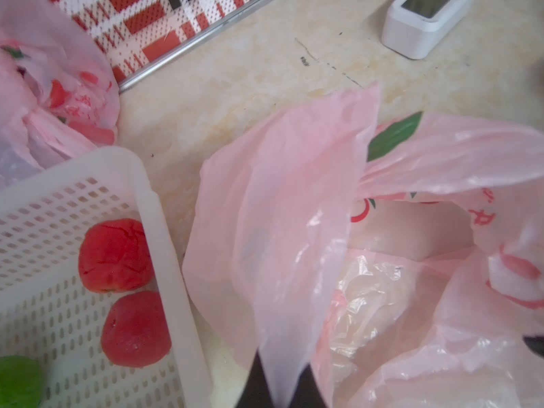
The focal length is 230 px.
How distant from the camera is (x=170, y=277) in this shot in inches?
6.41

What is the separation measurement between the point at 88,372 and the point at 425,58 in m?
0.56

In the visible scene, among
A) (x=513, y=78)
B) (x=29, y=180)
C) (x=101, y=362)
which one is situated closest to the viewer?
(x=29, y=180)

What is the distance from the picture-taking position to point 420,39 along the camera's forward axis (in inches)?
12.08

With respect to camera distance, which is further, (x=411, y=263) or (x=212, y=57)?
(x=212, y=57)

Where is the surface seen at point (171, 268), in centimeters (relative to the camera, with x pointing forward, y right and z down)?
(16.5, -7.1, 4.3)

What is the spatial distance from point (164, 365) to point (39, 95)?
0.931ft

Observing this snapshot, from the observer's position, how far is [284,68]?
35.0 cm

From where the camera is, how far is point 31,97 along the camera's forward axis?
226 millimetres

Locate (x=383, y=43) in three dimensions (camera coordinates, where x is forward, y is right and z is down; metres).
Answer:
(0.342, 0.171, -0.230)

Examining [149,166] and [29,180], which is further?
[149,166]

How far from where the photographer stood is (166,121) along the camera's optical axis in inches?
13.57

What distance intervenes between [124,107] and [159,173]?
13.9cm

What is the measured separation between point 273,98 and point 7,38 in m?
0.28

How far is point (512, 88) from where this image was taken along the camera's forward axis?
29.5cm

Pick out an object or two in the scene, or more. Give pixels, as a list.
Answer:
- pink bag (461, 158)

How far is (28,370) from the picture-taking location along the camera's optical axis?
0.724 feet

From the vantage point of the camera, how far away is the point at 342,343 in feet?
0.71
